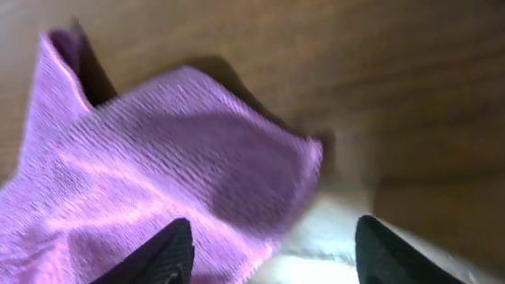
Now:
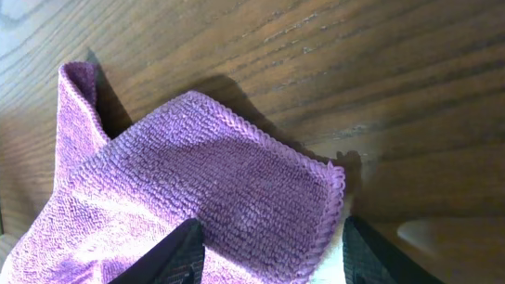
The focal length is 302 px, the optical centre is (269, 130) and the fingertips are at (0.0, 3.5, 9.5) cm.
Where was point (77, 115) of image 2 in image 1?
[58, 83]
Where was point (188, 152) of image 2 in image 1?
[182, 122]
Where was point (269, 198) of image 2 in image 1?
[256, 165]
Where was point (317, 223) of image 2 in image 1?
[296, 188]
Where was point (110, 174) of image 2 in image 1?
[104, 136]
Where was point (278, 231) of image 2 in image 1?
[262, 193]
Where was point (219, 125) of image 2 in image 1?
[213, 101]
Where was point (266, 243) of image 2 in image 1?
[251, 202]
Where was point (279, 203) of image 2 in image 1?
[265, 170]
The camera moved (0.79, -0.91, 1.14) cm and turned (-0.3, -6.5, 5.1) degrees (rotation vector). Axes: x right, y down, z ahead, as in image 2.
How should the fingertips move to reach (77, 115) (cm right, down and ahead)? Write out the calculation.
Match in image 1: (58, 83)
Lens distortion: small
With the camera's turn undone = (58, 83) rotated by (0.3, 6.5, -5.1) degrees = (102, 101)
Shift in x = 102 - 77 = 25 px
Pixels from centre = 102 - 269 = -167 px
Depth = (focal length * move right - pixels from centre * move ahead) / shift = (302 * 0.79 - (-167) * 1.14) / 25 = (238.58 - (-190.38)) / 25 = 428.96 / 25 = 17.2 cm
Right of the camera = (x - centre x) * depth / focal length = (77 - 269) * 17.2 / 302 = -10.9 cm
Down from the camera = (y - centre y) * depth / focal length = (115 - 130) * 17.2 / 302 = -0.9 cm
From the fingertips = (right, down, depth) - fingertips = (-10.9, -0.9, 17.2) - (0.0, 3.5, 9.5) = (-10.9, -4.4, 7.7) cm
Between the fingers? no
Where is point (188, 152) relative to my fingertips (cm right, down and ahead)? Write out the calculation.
Match in image 1: (182, 122)
Lens distortion: small
With the camera's turn undone = (182, 122) rotated by (0.3, 6.5, -5.1) degrees = (218, 127)
Shift in x = 218 - 188 = 30 px
Pixels from centre = 218 - 269 = -51 px
Depth = (focal length * move right - pixels from centre * move ahead) / shift = (302 * 0.79 - (-51) * 1.14) / 30 = (238.58 - (-58.14)) / 30 = 296.72 / 30 = 9.9 cm
Right of the camera = (x - centre x) * depth / focal length = (188 - 269) * 9.9 / 302 = -2.7 cm
Down from the camera = (y - centre y) * depth / focal length = (152 - 130) * 9.9 / 302 = 0.7 cm
From the fingertips = (right, down, depth) - fingertips = (-2.7, 0.7, 9.9) - (0.0, 3.5, 9.5) = (-2.7, -2.8, 0.4) cm
Between the fingers? no
